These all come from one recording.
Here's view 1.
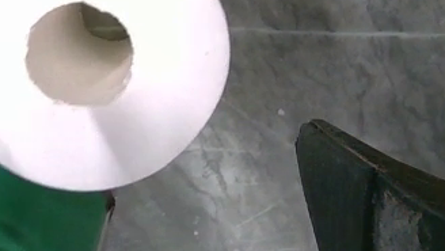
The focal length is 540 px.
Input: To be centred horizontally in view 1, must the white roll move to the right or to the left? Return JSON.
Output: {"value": "right"}
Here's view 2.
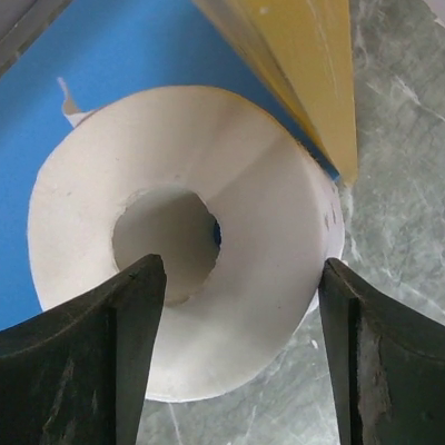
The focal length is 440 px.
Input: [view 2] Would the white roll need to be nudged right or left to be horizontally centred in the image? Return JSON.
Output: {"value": "right"}
